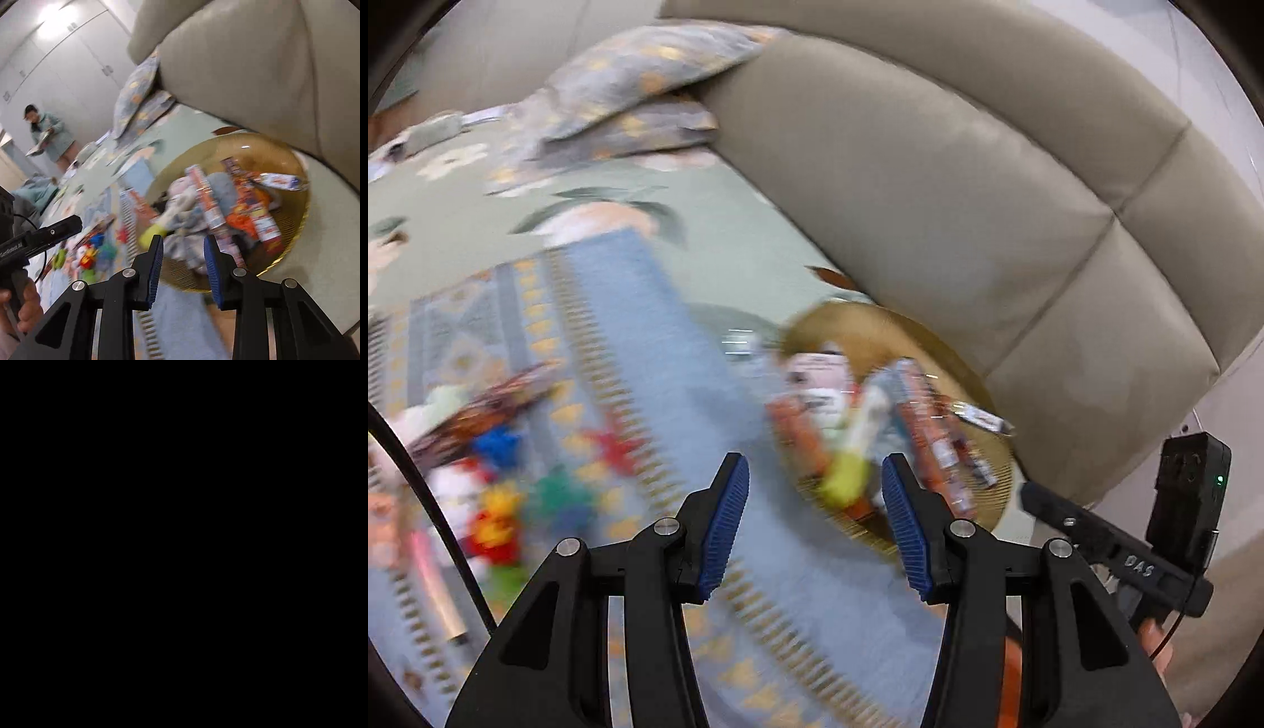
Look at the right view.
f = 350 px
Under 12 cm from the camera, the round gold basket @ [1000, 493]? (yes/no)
No
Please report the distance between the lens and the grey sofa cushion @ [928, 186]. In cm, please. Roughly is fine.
39 cm
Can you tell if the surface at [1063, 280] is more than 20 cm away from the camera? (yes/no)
Yes
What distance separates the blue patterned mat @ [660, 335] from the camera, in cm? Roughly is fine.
31 cm
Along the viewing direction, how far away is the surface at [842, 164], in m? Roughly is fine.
0.45 m
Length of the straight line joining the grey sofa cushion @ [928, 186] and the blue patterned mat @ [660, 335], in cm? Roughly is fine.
38 cm
